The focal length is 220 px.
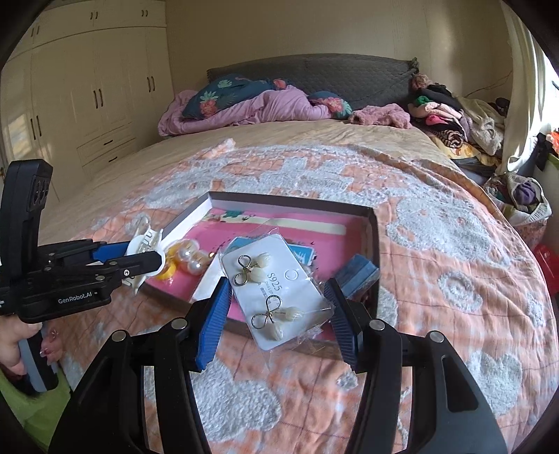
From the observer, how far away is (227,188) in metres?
0.479

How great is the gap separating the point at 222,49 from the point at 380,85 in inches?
70.25

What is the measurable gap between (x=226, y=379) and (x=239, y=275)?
0.133m

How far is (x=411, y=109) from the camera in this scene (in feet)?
4.312

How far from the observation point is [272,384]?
0.162m

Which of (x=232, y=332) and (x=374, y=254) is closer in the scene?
(x=232, y=332)

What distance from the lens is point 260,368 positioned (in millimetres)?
175

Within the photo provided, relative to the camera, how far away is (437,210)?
0.359 metres

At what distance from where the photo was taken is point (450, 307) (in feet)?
0.596

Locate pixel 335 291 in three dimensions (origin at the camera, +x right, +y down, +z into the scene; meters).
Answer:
(0.028, 0.030, 0.100)

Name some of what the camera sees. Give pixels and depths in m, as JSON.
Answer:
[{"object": "earring card", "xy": [274, 290], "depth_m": 0.109}]

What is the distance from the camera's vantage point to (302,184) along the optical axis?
476mm

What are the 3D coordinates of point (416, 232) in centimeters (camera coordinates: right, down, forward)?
(23.3, 0.4, 30.6)

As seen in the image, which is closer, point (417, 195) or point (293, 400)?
point (293, 400)

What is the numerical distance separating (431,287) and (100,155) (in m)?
2.599

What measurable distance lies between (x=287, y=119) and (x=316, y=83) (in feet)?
2.262

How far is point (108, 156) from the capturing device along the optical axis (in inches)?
65.86

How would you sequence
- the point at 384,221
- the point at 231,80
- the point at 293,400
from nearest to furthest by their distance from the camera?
the point at 293,400 < the point at 384,221 < the point at 231,80
